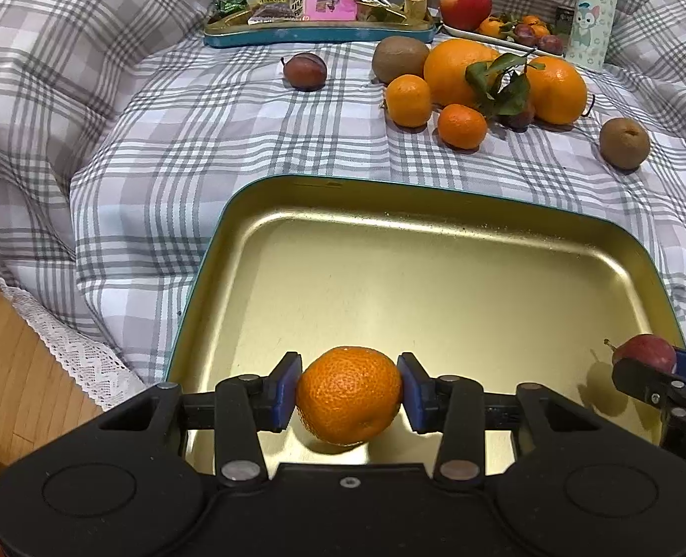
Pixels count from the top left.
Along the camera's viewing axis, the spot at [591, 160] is 28.0cm out.
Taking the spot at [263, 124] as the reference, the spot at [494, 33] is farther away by 10.7cm.
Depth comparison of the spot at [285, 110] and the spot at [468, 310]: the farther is the spot at [285, 110].
